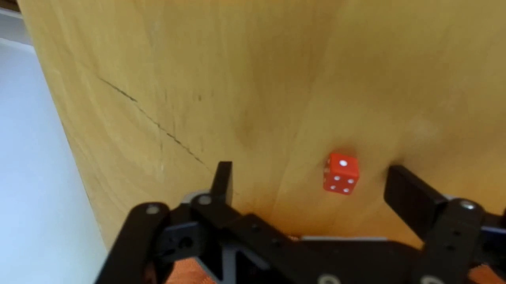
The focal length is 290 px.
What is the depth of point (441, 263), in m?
0.075
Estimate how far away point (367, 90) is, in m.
0.134
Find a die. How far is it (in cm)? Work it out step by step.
Pixel: (341, 174)
Edge pixels: (337, 193), (345, 154)
Span in pixels = √((345 - 337)² + (193 - 154)²) = 40 px
Physical span ≈ 2.2 cm
Distance = focal length × physical span / span in pixels = 290 × 2.2 / 40 = 15.9 cm
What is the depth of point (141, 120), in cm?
17.2
